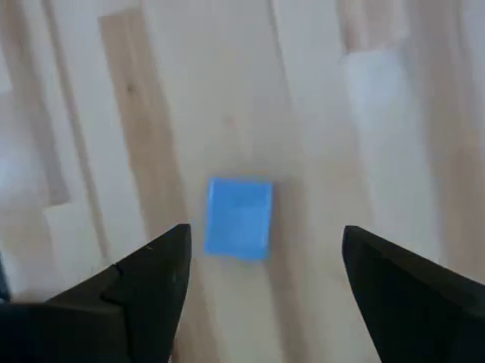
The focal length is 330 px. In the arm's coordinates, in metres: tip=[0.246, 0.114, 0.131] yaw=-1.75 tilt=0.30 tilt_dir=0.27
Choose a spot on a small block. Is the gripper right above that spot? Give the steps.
Small block: at (240, 218)
Going straight down, the gripper lands at: (276, 190)
Gap right in the image ≈ -0.023 m
Gap up in the image ≈ -0.017 m
Image right, in the arm's axes = (cos(yaw), sin(yaw)) = (cos(-1.75), sin(-1.75)) = (-0.178, -0.984)
Image up, in the arm's axes = (-sin(yaw), cos(yaw)) = (0.984, -0.178)
Move = gap right × image right + gap up × image up = -0.023 × (-0.178, -0.984) + (-0.017) × (0.984, -0.178) = (-0.013, 0.026) m
Goal = tip + move = (0.246, 0.114) + (-0.013, 0.026) = (0.233, 0.140) m
Distance to move = √((-0.013)² + 0.026²) = 0.029 m
Lined up (within 0.02 m)? 0.029 ≥ 0.02, so no
